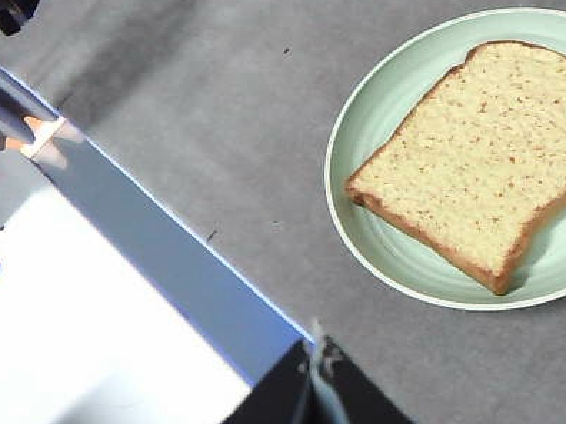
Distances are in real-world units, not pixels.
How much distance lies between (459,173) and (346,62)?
144mm

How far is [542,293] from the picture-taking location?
0.325 m

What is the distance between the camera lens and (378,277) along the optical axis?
38.8 cm

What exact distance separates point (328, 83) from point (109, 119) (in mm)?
191

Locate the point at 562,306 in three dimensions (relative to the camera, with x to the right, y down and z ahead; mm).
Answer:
(150, 51, 339)

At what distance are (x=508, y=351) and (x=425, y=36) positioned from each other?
20.6 cm

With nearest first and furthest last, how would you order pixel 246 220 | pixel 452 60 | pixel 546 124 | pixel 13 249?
pixel 546 124, pixel 452 60, pixel 246 220, pixel 13 249

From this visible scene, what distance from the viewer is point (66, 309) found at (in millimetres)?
473

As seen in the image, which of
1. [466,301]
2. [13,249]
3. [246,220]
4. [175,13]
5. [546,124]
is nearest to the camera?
[466,301]

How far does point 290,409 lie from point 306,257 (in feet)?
1.040

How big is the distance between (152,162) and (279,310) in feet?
0.563

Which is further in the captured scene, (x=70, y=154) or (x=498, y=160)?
(x=70, y=154)

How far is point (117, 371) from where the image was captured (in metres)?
0.436

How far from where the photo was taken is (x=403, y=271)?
371mm

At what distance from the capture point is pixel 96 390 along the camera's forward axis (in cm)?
43.6

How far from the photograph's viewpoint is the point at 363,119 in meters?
0.421

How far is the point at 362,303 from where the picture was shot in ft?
1.267

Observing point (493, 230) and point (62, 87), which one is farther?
point (62, 87)

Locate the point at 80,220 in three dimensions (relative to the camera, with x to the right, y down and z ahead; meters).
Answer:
(-0.155, 0.007, 0.506)

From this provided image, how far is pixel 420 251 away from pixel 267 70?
201mm

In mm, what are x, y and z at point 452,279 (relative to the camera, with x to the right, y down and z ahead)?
(96, 38, 360)

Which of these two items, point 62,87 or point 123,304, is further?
point 62,87

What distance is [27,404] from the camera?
0.451m
